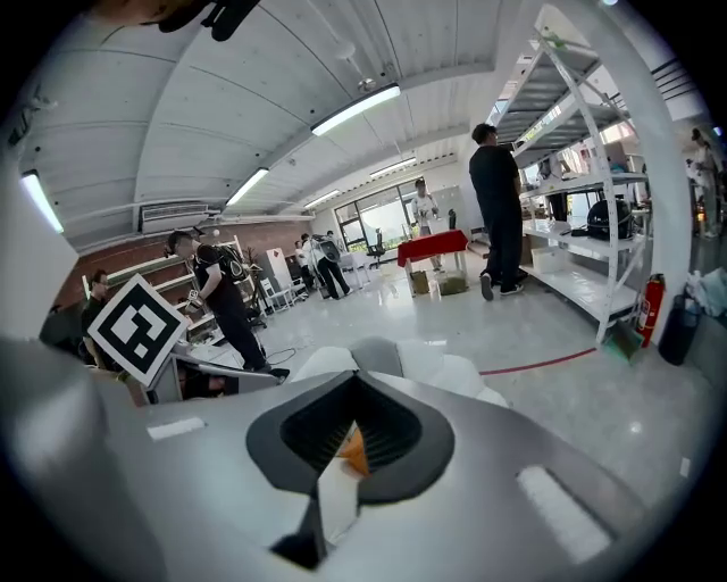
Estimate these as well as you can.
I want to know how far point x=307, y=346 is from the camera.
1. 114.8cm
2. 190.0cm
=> 2.
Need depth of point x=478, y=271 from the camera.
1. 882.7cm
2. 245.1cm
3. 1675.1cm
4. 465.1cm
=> 2.
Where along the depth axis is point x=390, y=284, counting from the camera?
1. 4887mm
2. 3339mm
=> 2.
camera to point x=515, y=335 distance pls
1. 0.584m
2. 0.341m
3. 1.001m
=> 3.
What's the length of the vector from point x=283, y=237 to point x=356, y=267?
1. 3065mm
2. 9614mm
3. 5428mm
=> 1.
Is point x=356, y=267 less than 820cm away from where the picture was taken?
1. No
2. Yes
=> 2.
